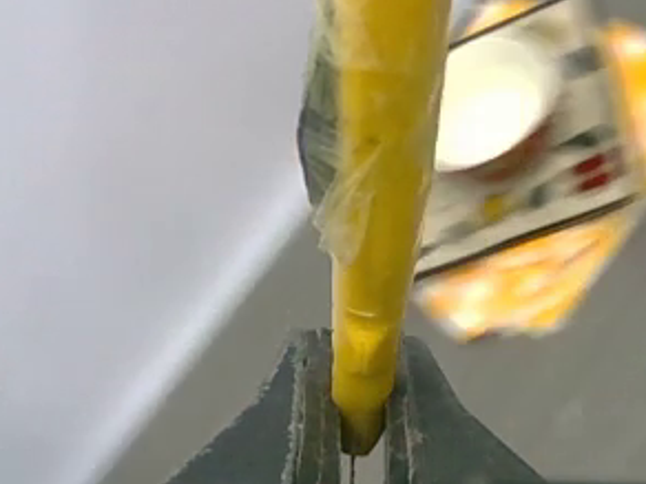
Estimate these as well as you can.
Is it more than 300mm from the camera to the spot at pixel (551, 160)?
Yes.
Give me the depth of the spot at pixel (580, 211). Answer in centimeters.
I'd say 59.0cm.
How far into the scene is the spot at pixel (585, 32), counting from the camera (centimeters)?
Close to 66.3cm.
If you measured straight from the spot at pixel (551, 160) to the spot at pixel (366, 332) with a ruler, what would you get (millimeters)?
555mm
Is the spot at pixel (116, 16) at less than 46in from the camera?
Yes.
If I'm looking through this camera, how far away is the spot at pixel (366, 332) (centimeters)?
The spot at pixel (366, 332) sits about 10.4cm away.
